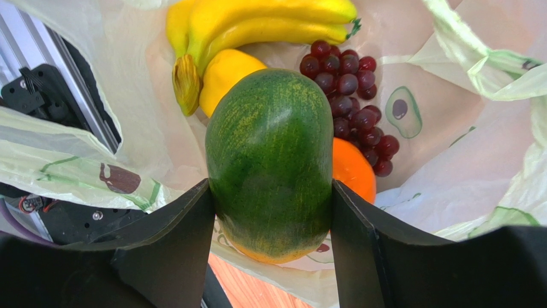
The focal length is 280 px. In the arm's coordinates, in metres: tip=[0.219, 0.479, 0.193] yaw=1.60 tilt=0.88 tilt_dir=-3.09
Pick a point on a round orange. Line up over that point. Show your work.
Round orange: pixel (352, 170)
Going straight down, the gripper lands at: (268, 184)
Offset right in the image: about 0.059 m
Offset up in the image: about 0.003 m
Image right, in the arm's axes = (cos(yaw), sin(yaw)) = (cos(1.60), sin(1.60)) = (-0.029, 1.000)
Image up, in the arm's axes = (-sin(yaw), cos(yaw)) = (-1.000, -0.029)
Move = offset right * image right + offset up * image up = 0.059 * (-0.029, 1.000) + 0.003 * (-1.000, -0.029) = (-0.005, 0.059) m
Goal = tip + move = (0.219, 0.479) + (-0.005, 0.059) = (0.214, 0.538) m
Distance to move = sqrt((-0.005)^2 + 0.059^2) = 0.059 m
Lined up to begin with (within 0.02 m)? 0.059 >= 0.02, so no
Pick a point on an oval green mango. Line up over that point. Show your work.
Oval green mango: pixel (269, 134)
Going straight down, the gripper lands at: (268, 184)
Offset right in the image: about 0.003 m
Offset up in the image: about 0.024 m
Image right, in the arm's axes = (cos(yaw), sin(yaw)) = (cos(1.60), sin(1.60)) = (-0.029, 1.000)
Image up, in the arm's axes = (-sin(yaw), cos(yaw)) = (-1.000, -0.029)
Move = offset right * image right + offset up * image up = 0.003 * (-0.029, 1.000) + 0.024 * (-1.000, -0.029) = (-0.024, 0.002) m
Goal = tip + move = (0.219, 0.479) + (-0.024, 0.002) = (0.195, 0.481) m
Distance to move = sqrt((-0.024)^2 + 0.002^2) = 0.024 m
Lined up to begin with (within 0.02 m)? 0.024 >= 0.02, so no
